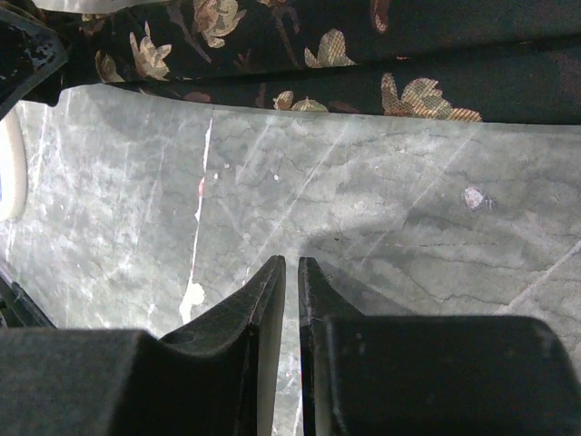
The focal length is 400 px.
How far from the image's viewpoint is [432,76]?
0.352ft

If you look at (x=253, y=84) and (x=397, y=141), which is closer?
(x=397, y=141)

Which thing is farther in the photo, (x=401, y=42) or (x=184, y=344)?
(x=401, y=42)

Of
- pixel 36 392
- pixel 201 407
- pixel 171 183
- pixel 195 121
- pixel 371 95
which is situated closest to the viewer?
pixel 36 392

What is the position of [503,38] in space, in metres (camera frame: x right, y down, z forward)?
(0.051, -0.043, 0.092)

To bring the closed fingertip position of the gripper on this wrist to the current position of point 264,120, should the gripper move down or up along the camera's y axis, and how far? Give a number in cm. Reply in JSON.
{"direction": "up", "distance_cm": 5.7}

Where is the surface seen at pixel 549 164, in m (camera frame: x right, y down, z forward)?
(0.067, -0.014, 0.099)

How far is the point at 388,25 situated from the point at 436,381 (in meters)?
0.101

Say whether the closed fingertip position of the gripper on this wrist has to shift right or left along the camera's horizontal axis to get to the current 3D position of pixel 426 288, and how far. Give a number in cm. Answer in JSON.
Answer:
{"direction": "right", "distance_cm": 4.4}

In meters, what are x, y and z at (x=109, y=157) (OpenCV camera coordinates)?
(-0.108, -0.036, 0.239)

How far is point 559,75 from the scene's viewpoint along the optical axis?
0.089 meters

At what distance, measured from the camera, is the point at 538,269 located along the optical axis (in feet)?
0.343

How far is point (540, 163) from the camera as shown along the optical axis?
10.0 cm

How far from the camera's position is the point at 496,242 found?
0.362 ft

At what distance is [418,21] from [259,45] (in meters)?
0.055

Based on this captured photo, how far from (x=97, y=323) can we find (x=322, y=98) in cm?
24.7

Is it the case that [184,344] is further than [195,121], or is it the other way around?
[195,121]

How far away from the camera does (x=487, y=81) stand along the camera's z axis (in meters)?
0.099

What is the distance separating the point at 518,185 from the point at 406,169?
33 mm

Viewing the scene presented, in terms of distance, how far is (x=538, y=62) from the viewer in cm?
9.2

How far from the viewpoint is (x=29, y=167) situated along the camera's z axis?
1.055ft

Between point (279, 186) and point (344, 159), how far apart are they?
0.032 m

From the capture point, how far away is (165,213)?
0.692 ft

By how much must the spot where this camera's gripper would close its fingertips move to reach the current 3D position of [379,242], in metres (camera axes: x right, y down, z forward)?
(0.030, -0.009, -0.015)

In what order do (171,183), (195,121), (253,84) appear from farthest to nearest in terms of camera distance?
1. (171,183)
2. (195,121)
3. (253,84)

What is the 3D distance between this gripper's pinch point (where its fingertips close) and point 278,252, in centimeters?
1.7
